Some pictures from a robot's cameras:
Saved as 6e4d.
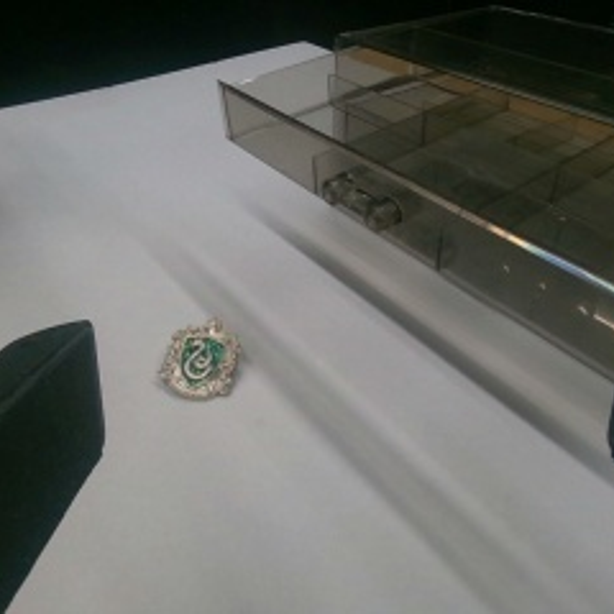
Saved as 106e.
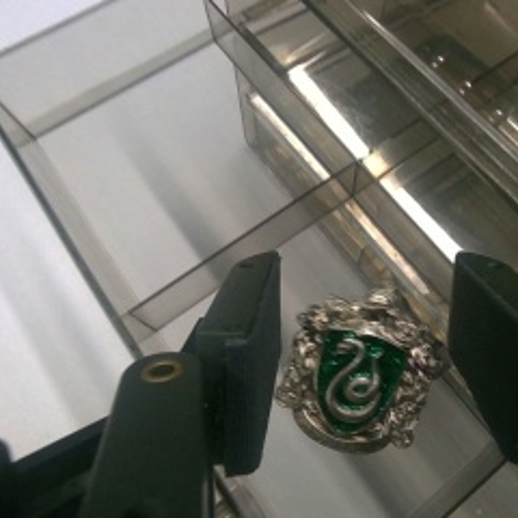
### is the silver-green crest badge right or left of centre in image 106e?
Right.

